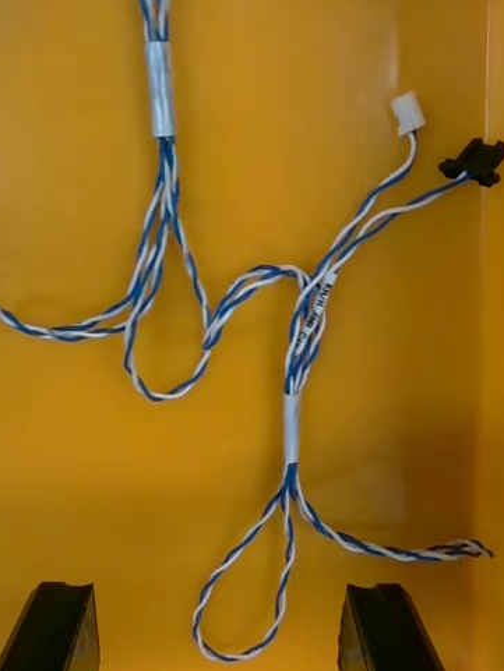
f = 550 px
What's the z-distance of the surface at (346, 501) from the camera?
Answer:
16.0 cm
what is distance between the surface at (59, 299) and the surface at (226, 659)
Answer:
12.2 cm
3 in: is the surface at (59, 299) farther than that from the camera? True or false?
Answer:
True
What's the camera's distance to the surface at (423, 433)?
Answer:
15.6 cm
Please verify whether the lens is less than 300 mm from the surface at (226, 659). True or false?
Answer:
True
